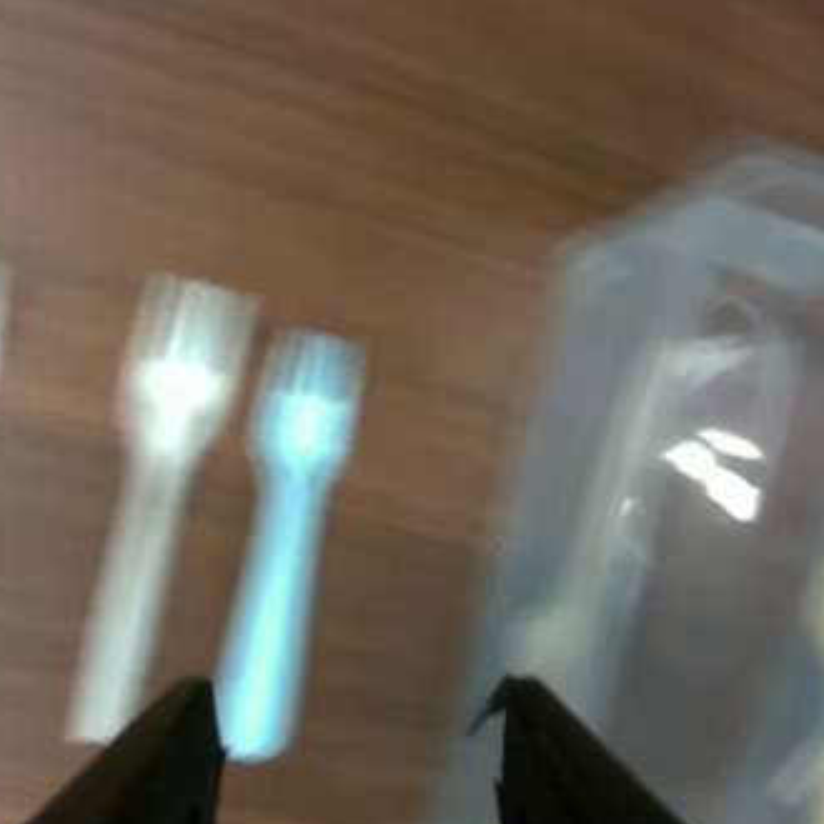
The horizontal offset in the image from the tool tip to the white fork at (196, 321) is 0.06 m to the left.
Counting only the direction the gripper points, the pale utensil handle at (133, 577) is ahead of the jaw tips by 0.16 m.
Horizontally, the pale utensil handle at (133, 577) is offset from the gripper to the left.
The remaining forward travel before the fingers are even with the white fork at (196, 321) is 0.20 m.
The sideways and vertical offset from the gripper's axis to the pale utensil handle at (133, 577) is 0.08 m to the left and 0.10 m down.
